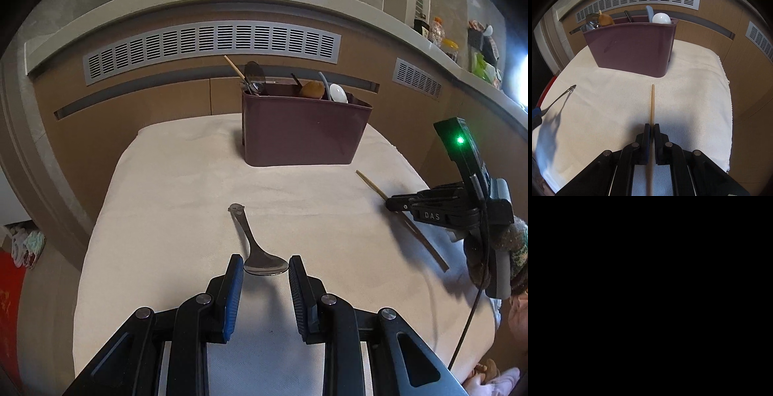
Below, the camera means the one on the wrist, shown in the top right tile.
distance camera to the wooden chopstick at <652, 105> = 14 centimetres
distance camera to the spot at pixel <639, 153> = 7 centimetres
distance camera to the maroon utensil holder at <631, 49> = 13 centimetres
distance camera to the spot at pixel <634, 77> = 17 centimetres
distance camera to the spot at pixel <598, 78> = 18 centimetres
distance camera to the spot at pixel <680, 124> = 13 centimetres
